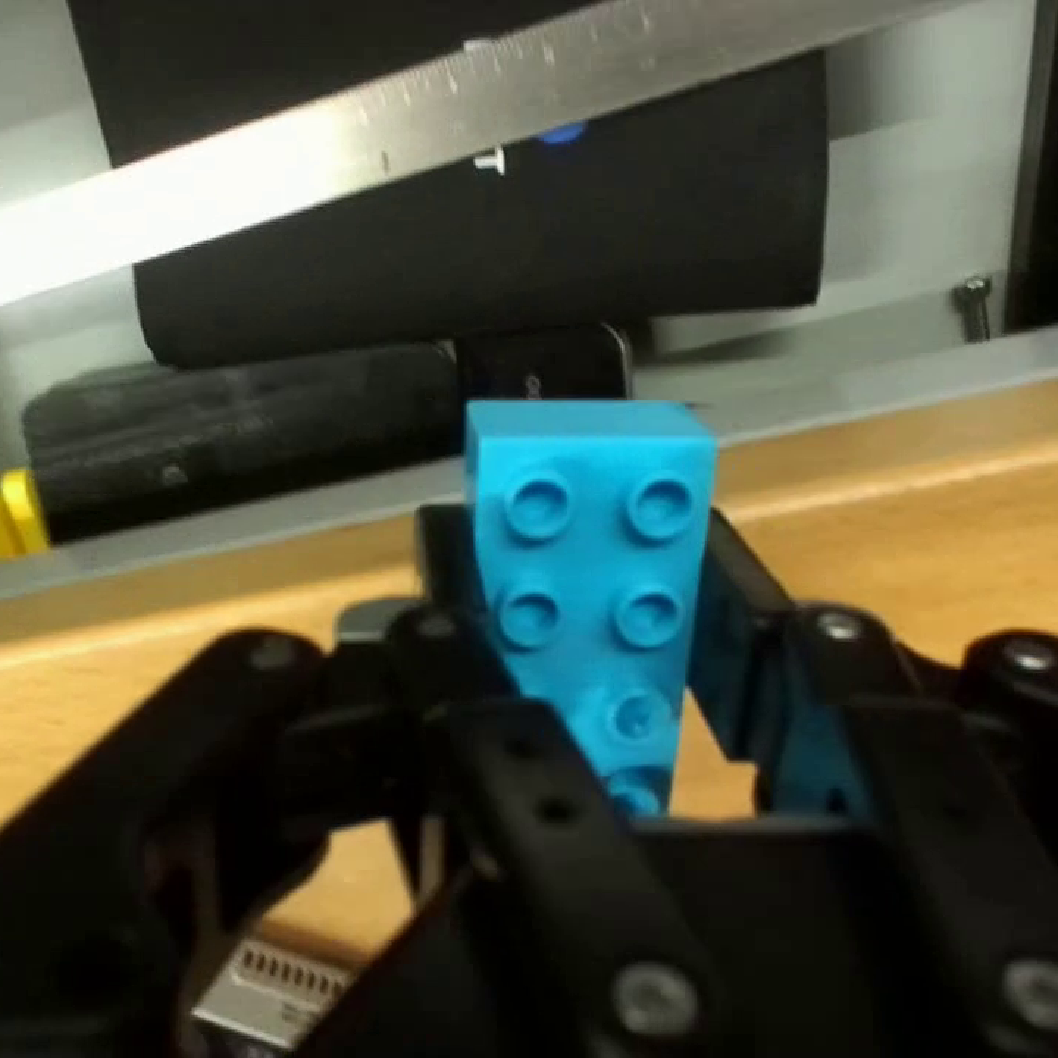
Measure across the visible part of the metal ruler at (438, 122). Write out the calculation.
True size ≈ 2.7 cm
Edges: (420, 64), (451, 162)
Size in the image = √((451 - 420)² + (162 - 64)²) = 103 px
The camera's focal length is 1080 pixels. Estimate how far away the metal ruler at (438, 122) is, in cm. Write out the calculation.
Depth = focal length · true size / size in the image = 1080 · 2.7 / 103 = 28.3 cm
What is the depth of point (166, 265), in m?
0.328
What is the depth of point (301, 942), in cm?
25.2
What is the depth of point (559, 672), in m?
0.153
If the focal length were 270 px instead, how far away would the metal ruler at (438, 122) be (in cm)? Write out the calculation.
Depth = focal length · true size / size in the image = 270 · 2.7 / 103 = 7.1 cm
